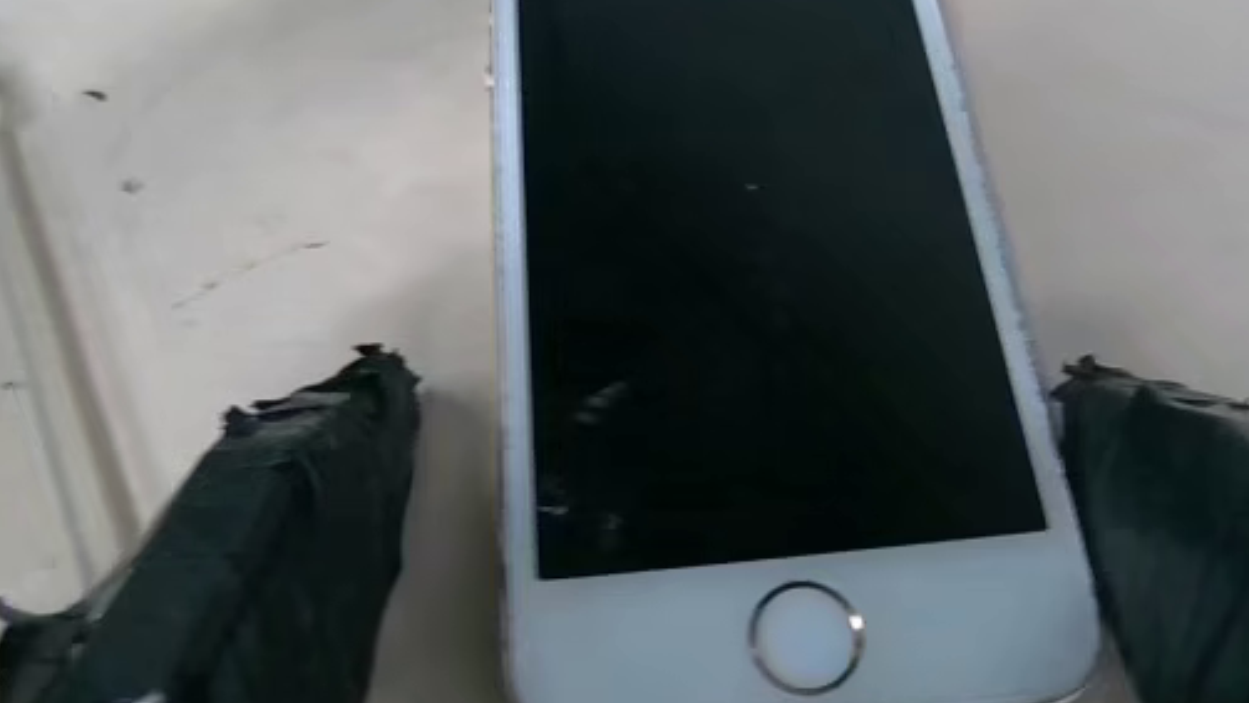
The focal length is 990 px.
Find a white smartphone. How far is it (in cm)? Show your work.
Position in the image: (758, 259)
Edges: (497, 301), (1004, 255)
Apparent size = √((1004 - 497)² + (301 - 255)²) = 509 px
True size ≈ 5.3 cm
Depth = focal length × true size / apparent size = 990 × 5.3 / 509 = 10.3 cm
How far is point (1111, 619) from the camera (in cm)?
8.9
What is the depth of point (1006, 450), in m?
0.092
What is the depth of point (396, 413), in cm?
9.6
